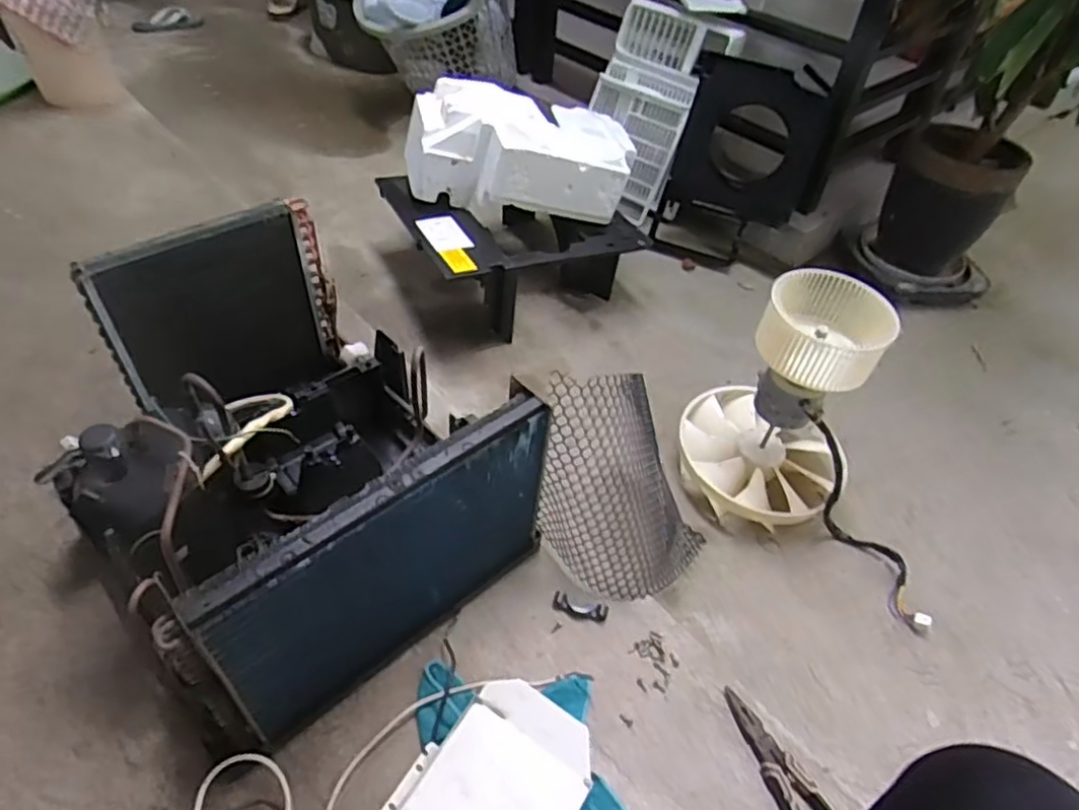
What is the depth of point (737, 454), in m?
1.075
